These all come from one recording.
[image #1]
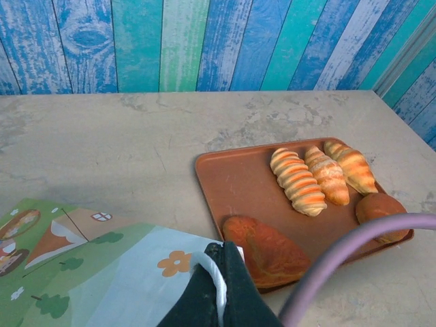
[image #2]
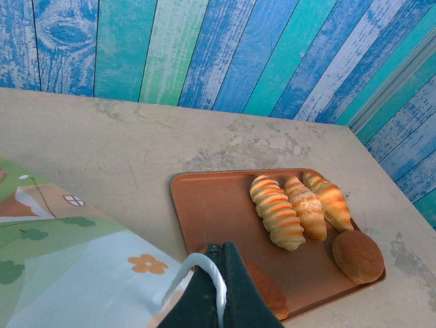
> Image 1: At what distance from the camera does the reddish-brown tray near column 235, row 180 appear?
I'd estimate 50.2 cm.
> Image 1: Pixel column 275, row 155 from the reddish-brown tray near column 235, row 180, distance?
That's roughly 9.7 cm.
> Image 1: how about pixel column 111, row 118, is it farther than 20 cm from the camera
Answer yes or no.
yes
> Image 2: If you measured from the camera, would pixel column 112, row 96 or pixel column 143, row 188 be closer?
Pixel column 143, row 188 is closest.
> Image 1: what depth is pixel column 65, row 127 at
The depth is 50.2 cm.
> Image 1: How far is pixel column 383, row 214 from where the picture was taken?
It's about 46.9 cm away.
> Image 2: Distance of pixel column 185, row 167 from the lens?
About 51.1 cm from the camera.
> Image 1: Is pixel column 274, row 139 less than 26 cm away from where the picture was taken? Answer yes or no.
no
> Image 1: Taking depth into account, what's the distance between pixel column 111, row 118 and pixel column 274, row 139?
approx 35.4 cm
